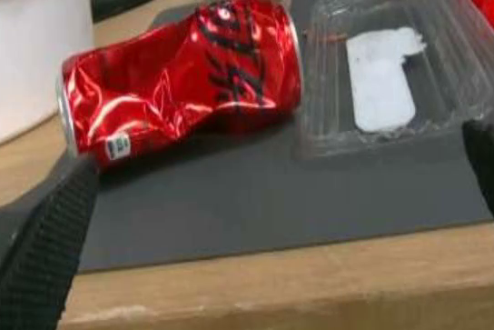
Query: What distance is the crushed red can near (221, 69) from the camera at? (in mm)
Result: 259 mm
Query: What is the length of the crushed red can near (221, 69) at its widest or tallest, whichever is longer? (in mm)
Result: 136 mm
